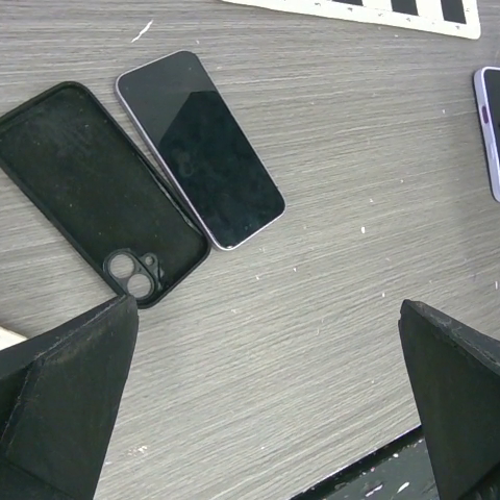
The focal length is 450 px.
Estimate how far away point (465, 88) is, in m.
0.493
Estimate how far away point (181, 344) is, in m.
0.323
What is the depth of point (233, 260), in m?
0.348
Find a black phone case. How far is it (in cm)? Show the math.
Pixel: (58, 145)
Edges: (22, 104), (180, 280)
Span in the image = sqrt((180 - 22)^2 + (280 - 104)^2) = 237 px
Real span ≈ 15.3 cm
Depth = focal length * real span / span in the image = 450 * 15.3 / 237 = 29.1 cm
